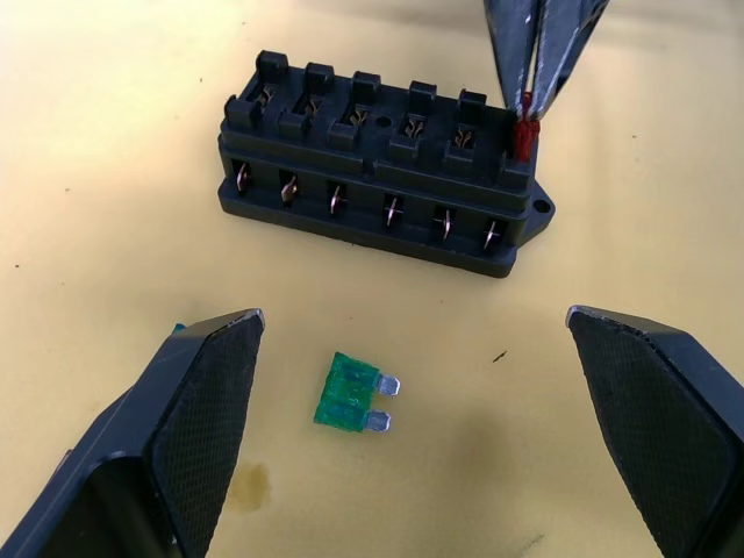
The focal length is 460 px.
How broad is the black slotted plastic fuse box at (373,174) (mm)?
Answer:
50mm.
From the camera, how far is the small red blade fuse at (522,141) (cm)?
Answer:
12.0cm.
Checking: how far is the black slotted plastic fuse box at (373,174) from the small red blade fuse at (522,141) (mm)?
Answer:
41mm.
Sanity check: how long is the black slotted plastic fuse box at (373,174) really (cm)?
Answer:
10.2cm.
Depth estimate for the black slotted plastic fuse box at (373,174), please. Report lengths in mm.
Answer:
132mm.
